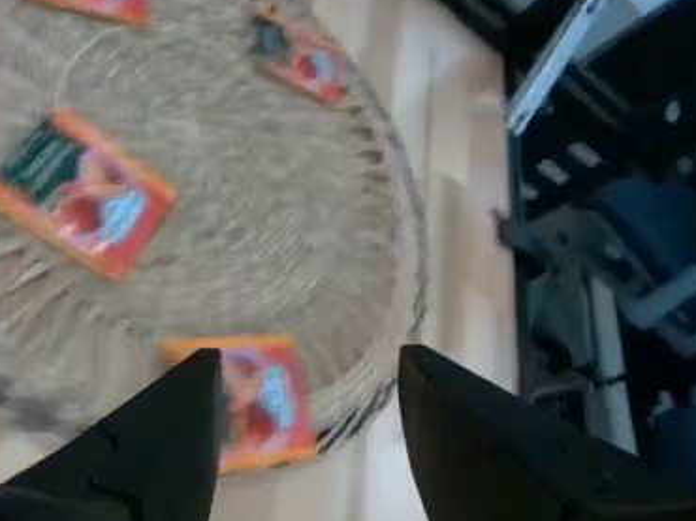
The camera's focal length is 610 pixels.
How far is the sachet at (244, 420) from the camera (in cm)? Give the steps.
Physical span ≈ 6.7 cm
Edge pixels: (227, 337), (254, 468)
Span in pixels = √((254 − 227)² + (468 − 337)²) = 134 px
Depth = focal length × physical span ÷ span in pixels = 610 × 6.7 ÷ 134 = 30.5 cm
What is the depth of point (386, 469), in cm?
35.0
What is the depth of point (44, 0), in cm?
33.6
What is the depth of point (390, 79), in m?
0.52
